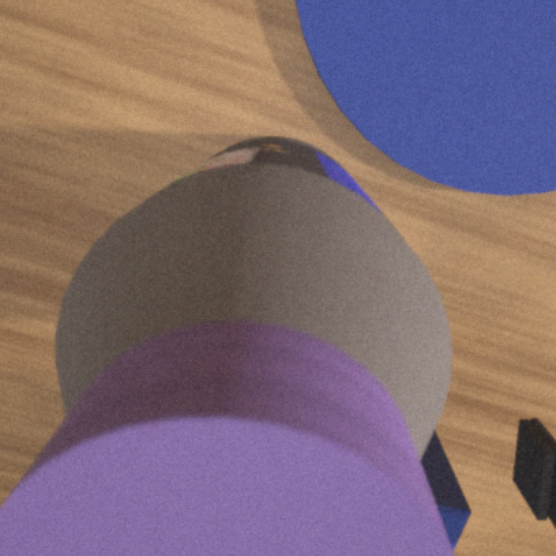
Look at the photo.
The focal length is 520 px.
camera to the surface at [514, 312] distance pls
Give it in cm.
roughly 13.6 cm
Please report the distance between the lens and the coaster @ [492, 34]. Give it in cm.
roughly 11.2 cm
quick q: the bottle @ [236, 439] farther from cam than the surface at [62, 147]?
no
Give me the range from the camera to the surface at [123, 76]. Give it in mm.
roughly 121 mm
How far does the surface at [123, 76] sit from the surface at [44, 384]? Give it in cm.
roughly 8.5 cm
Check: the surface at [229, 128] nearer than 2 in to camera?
no
